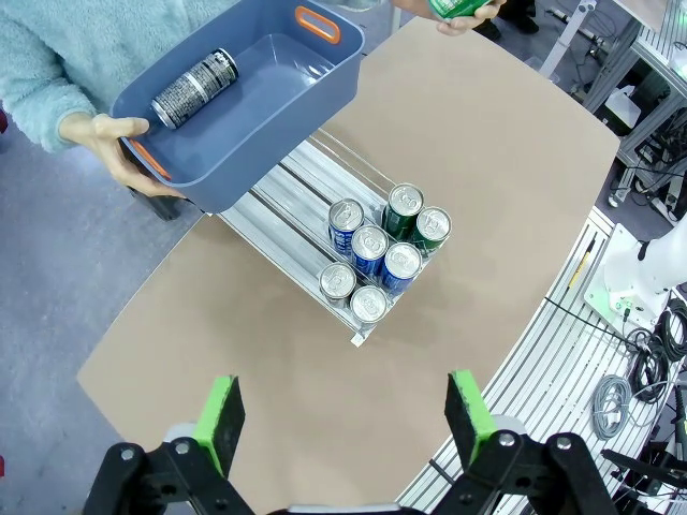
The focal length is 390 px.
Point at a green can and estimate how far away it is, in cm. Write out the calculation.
Position in the image: (406, 199)
Edge pixels: (388, 205), (415, 217)
Size in the image = √((415 − 388)² + (217 − 205)²) = 30 px
Actual size ≈ 4.3 cm
Distance = focal length × actual size ÷ size in the image = 390 × 4.3 ÷ 30 = 55.9 cm
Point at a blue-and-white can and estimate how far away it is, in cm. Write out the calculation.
Position in the image: (370, 240)
Edge pixels: (351, 242), (383, 255)
Size in the image = √((383 − 351)² + (255 − 242)²) = 35 px
Actual size ≈ 4.7 cm
Distance = focal length × actual size ÷ size in the image = 390 × 4.7 ÷ 35 = 52.4 cm
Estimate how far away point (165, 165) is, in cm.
44.0
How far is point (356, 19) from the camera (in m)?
1.959
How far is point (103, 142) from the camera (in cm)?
37.3
